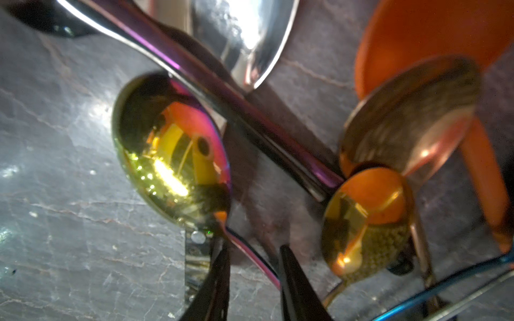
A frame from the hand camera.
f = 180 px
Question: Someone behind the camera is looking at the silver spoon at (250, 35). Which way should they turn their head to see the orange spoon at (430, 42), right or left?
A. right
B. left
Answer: A

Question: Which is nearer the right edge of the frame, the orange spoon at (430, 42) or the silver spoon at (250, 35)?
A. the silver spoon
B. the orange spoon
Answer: B

